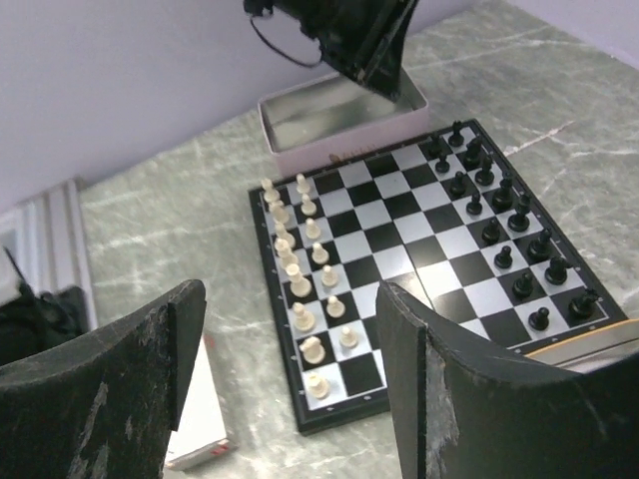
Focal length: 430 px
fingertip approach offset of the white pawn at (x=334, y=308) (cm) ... 12.3
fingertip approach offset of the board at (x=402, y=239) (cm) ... 19.7
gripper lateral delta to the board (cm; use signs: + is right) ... 10.1
